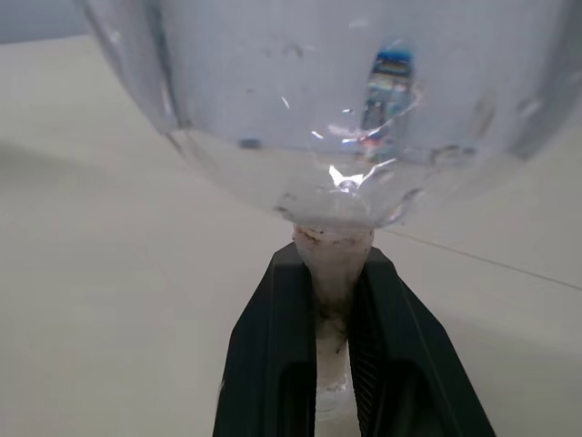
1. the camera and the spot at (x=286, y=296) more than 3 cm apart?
Yes
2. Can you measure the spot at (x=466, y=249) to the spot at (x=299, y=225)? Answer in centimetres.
Roughly 17.1 cm.
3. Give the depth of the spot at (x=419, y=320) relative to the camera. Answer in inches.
That's 2.6 in.
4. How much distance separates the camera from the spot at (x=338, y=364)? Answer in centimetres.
The camera is 8.4 cm from the spot at (x=338, y=364).
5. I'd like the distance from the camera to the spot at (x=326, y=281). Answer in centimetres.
I'd say 7.3 cm.
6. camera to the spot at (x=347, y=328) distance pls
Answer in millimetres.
Close to 79 mm.
